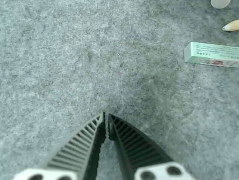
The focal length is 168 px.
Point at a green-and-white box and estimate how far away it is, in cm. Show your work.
Location: (211, 55)
Edges: (210, 65), (213, 44)
Size in the image = √((213 − 210)² + (65 − 44)²) = 21 px
Real size ≈ 2.1 cm
Distance from the camera = focal length × real size ÷ size in the image = 168 × 2.1 ÷ 21 = 16.8 cm
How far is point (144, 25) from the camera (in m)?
0.19
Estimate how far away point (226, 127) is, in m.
0.16
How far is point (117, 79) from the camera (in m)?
0.17
